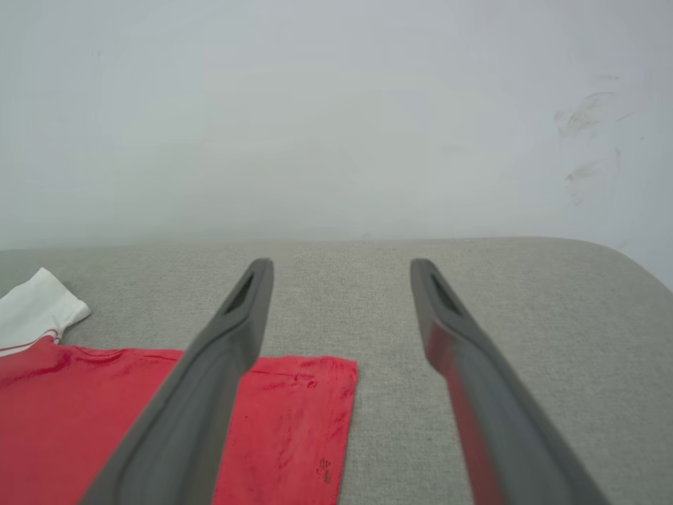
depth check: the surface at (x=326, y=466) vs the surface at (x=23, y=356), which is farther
The surface at (x=23, y=356)
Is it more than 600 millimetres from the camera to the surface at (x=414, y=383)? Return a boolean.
False
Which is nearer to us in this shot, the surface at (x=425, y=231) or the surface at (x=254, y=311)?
The surface at (x=254, y=311)
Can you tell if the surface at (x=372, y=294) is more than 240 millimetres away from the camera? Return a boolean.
True
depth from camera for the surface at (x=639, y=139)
513 millimetres
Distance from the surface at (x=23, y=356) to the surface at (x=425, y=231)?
573 millimetres
